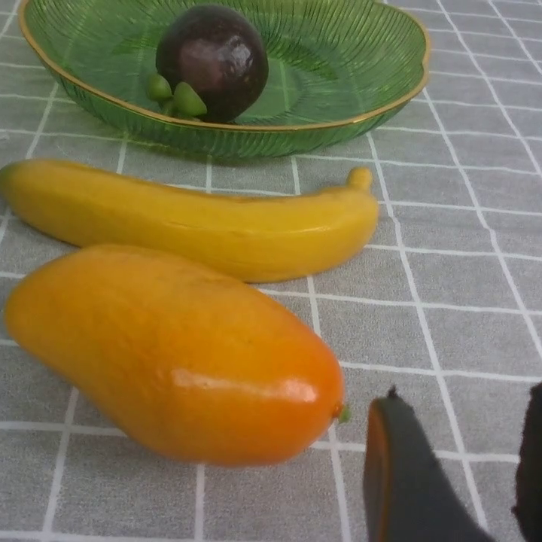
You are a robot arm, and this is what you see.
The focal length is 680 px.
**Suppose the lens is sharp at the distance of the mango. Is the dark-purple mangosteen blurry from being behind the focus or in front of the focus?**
behind the focus

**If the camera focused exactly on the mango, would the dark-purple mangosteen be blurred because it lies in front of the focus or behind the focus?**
behind the focus

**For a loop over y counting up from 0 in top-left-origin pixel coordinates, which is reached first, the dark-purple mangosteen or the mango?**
the dark-purple mangosteen

